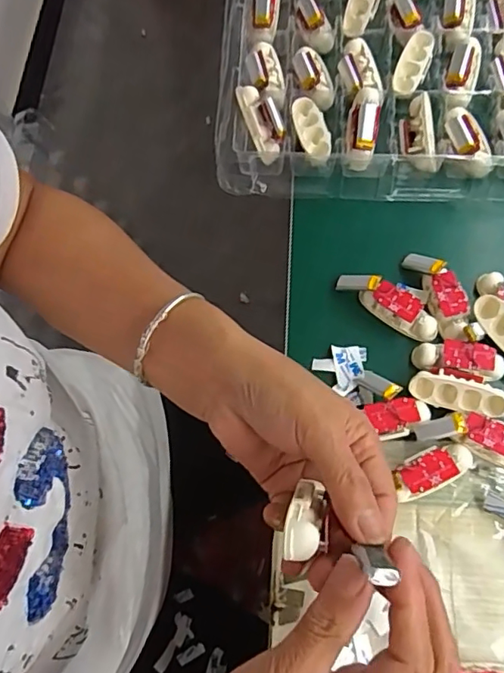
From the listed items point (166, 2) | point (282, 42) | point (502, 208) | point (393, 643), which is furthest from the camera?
point (166, 2)

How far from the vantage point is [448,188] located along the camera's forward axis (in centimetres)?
45.0

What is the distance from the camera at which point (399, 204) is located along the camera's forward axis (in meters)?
0.45

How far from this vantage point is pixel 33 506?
0.28 metres

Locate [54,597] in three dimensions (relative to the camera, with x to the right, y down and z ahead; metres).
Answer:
(-0.110, 0.146, 0.298)

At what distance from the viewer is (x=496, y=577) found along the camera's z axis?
342mm

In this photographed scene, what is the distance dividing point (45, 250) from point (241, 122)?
0.20 m

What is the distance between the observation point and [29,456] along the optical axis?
0.28 meters

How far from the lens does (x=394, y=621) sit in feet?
0.70

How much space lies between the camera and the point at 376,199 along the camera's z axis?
1.481 feet

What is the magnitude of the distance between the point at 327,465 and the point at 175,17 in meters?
1.94

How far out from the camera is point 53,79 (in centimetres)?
153.9

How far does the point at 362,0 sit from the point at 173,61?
1.51 metres

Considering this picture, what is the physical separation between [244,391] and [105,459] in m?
0.19

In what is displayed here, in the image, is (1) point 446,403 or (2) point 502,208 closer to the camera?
(1) point 446,403

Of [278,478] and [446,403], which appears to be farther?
[446,403]

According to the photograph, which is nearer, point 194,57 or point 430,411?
point 430,411

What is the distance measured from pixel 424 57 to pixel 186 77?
5.072ft

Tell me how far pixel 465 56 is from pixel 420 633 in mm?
467

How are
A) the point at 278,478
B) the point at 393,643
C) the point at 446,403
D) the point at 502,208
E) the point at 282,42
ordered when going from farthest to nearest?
the point at 282,42 > the point at 502,208 > the point at 446,403 > the point at 278,478 > the point at 393,643

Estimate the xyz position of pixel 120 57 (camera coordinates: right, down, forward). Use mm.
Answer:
(-369, -783, 1563)

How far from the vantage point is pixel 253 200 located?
143.4cm

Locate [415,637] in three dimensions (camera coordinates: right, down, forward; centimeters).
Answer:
(6.6, 12.0, 21.0)
